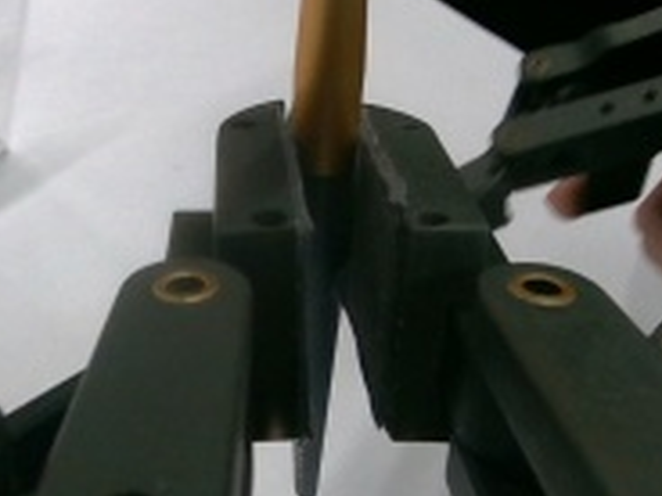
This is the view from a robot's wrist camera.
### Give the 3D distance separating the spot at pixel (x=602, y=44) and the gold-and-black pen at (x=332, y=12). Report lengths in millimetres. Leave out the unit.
128

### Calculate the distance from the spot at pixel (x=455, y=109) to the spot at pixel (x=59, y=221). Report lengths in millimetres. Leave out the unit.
244

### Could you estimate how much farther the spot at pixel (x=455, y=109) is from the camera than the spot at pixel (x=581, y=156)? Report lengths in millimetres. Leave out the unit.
254

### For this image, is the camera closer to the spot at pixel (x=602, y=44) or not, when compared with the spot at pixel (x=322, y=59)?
No.

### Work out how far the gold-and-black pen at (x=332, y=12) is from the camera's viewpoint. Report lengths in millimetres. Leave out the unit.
95

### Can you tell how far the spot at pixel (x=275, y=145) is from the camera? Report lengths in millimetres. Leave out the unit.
102

